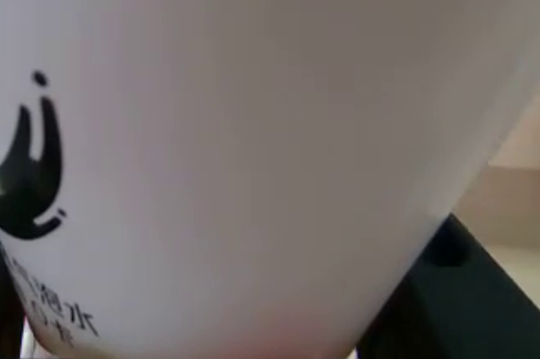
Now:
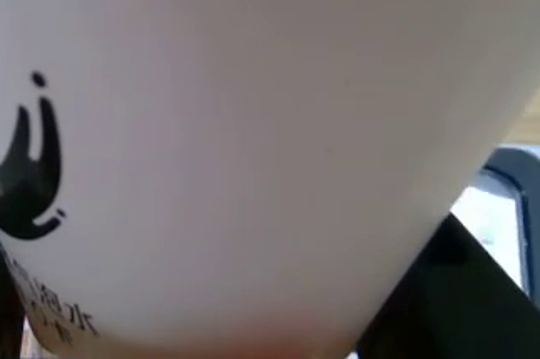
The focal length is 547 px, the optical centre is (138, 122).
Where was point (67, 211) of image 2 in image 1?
on the gripper
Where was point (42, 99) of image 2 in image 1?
on the gripper
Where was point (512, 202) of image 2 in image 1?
out of view
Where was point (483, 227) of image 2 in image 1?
out of view
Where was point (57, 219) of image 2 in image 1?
on the gripper
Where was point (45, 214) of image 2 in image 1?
on the gripper
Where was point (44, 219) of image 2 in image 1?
on the gripper
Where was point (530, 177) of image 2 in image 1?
out of view
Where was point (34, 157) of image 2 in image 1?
on the gripper
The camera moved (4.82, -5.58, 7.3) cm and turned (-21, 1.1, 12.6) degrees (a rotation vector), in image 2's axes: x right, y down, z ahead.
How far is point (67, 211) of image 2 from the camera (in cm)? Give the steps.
In image 1: it moves with the camera, so can't triangulate
Depth: about 6.2 cm
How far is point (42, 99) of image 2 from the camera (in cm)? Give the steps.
In image 1: it moves with the camera, so can't triangulate
Depth: about 5.3 cm
